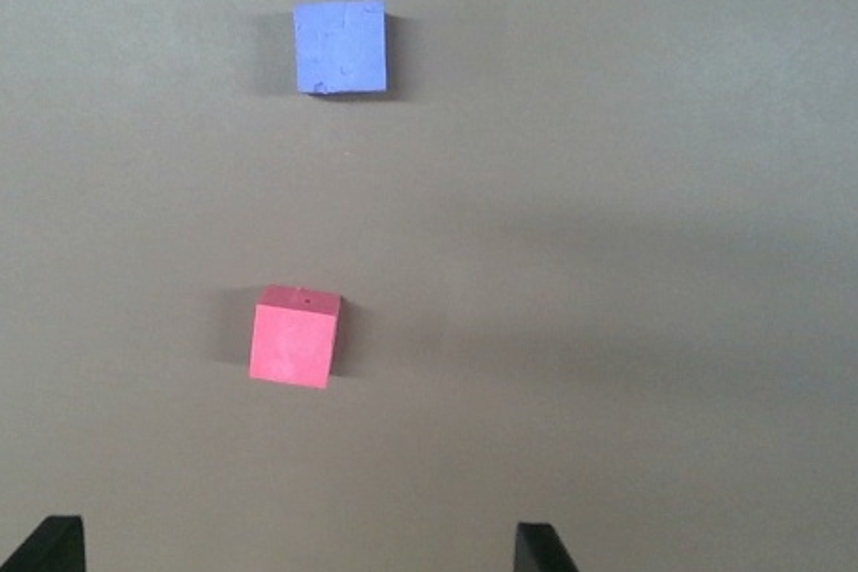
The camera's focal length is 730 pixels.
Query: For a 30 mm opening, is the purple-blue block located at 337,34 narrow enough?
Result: no
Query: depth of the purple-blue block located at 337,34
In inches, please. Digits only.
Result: 19.4
